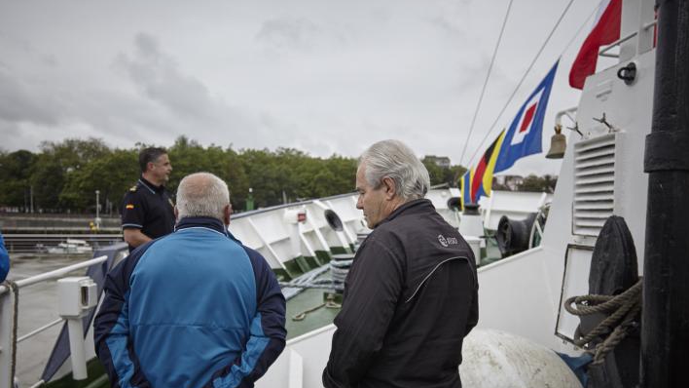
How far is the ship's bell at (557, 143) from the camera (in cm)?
440.2
